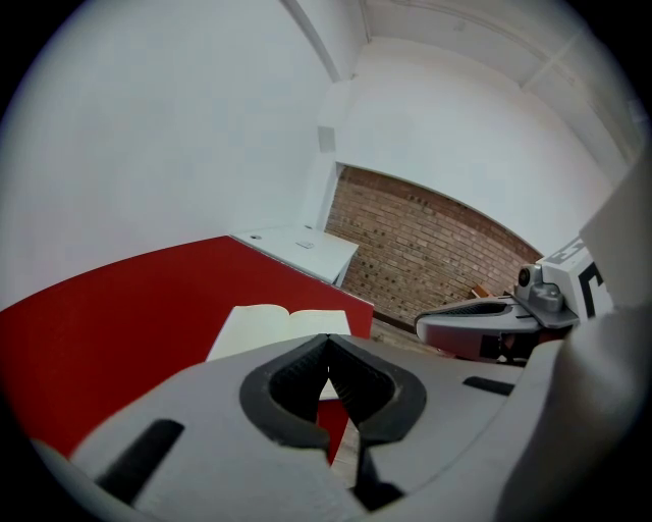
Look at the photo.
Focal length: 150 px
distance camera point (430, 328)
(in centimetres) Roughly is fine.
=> 12cm
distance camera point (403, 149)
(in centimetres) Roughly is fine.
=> 108cm
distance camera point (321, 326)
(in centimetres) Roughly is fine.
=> 38cm
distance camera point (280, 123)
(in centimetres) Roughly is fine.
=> 73cm
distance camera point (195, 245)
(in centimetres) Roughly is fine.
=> 56cm
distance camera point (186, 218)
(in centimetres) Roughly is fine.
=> 51cm
